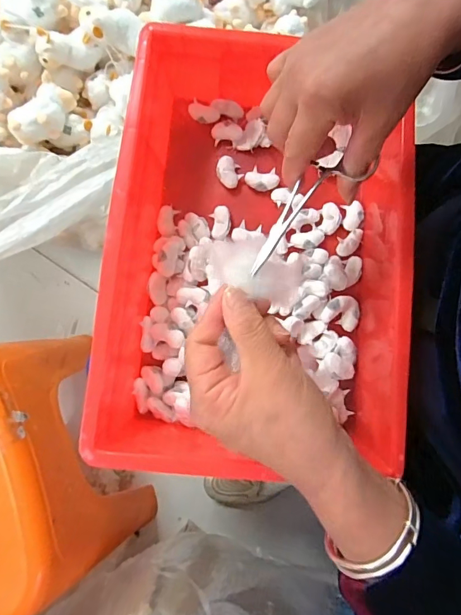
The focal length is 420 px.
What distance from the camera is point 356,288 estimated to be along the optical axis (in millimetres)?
418

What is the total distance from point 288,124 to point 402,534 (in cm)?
26.8

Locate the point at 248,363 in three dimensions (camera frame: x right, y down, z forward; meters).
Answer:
(0.011, 0.031, 0.249)

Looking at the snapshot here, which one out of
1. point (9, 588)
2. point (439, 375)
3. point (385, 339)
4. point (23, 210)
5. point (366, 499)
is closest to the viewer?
point (366, 499)

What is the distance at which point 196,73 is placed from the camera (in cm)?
39.4

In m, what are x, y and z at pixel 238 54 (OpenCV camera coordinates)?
(0.008, -0.230, 0.362)

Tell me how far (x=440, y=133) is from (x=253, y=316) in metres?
0.689

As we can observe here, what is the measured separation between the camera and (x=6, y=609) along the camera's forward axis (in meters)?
0.509

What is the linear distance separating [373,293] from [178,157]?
0.249 metres

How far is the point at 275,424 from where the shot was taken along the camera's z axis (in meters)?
0.242

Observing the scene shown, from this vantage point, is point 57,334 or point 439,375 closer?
point 439,375

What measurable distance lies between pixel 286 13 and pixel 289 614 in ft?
3.234

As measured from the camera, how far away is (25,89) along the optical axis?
805mm

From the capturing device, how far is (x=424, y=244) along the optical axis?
1.314ft

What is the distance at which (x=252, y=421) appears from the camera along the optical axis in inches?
9.66

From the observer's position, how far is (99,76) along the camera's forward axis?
76.0 cm

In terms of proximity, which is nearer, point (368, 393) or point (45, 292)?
point (368, 393)

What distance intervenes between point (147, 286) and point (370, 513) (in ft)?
0.893

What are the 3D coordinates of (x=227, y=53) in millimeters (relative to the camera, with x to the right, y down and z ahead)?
(-2, -231, 362)

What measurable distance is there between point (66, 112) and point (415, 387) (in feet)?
2.448

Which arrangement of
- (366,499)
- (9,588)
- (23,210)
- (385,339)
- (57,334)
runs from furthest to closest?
(57,334), (23,210), (9,588), (385,339), (366,499)

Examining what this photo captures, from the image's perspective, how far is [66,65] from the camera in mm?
747

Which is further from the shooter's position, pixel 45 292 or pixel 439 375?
pixel 45 292
